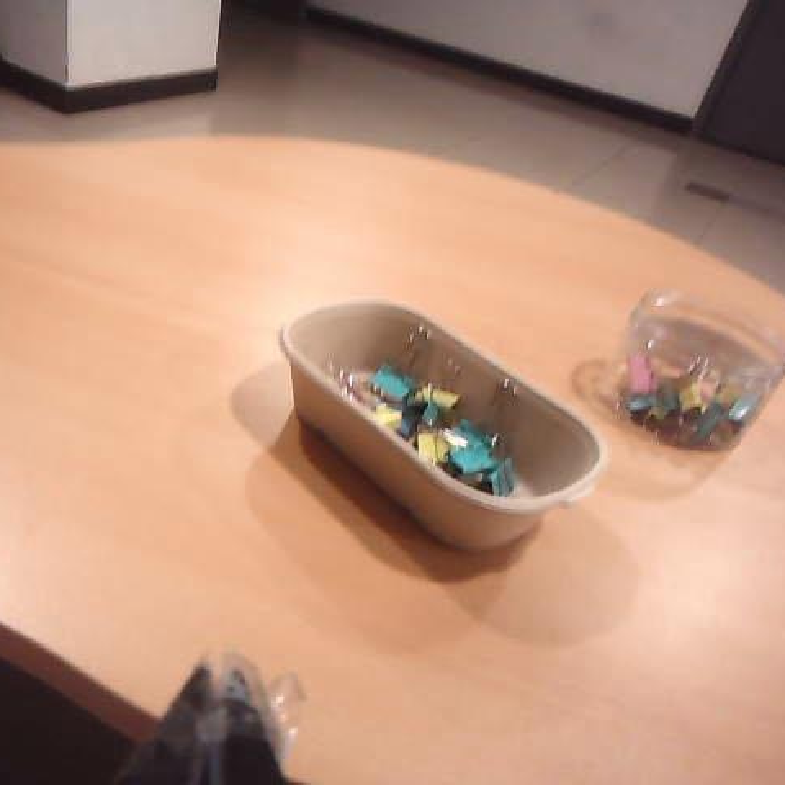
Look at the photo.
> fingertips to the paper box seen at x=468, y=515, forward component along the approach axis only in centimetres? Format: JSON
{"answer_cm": 21.4}
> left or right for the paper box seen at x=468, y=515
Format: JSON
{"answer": "right"}
